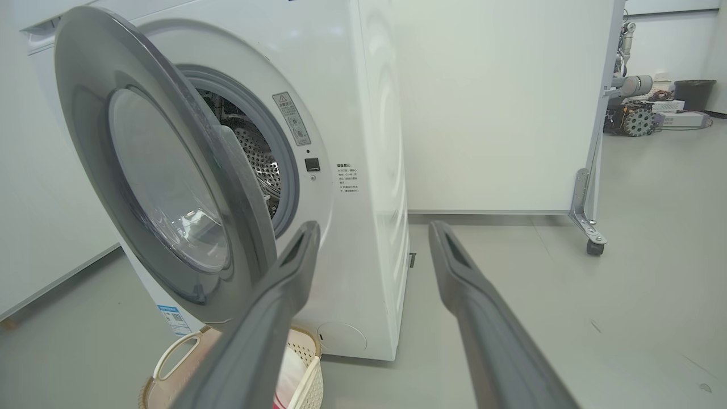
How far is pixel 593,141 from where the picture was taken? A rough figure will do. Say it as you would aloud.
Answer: eighty centimetres
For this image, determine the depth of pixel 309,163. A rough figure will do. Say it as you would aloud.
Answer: forty-five centimetres
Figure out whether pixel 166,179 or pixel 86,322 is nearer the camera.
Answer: pixel 166,179
